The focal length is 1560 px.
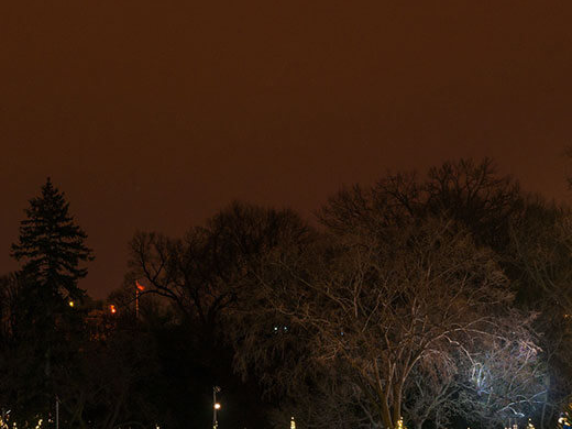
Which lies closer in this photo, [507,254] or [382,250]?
[382,250]

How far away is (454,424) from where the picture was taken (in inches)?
2525

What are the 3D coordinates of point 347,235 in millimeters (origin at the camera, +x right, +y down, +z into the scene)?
(2066, 736, 53344)

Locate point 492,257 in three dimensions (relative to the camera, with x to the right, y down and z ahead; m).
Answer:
(7.13, 1.52, 54.73)

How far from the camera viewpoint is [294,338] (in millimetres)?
58848

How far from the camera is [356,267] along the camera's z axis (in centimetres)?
5171

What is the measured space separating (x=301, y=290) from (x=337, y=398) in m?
5.66

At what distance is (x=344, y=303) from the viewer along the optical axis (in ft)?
171

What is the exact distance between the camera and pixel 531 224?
5951 cm

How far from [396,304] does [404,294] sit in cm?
160

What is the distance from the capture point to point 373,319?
52.3 meters

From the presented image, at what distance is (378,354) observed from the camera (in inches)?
2055

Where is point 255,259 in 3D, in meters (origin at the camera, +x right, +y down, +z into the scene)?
(-1.19, 1.75, 61.25)

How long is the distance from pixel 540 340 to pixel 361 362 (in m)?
8.44

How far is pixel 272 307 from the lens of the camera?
175ft

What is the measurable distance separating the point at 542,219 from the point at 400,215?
20.3 feet

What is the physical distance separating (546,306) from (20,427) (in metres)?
30.6

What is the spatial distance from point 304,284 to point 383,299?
146 inches

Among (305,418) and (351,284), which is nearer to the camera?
(351,284)

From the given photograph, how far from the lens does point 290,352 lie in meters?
60.6
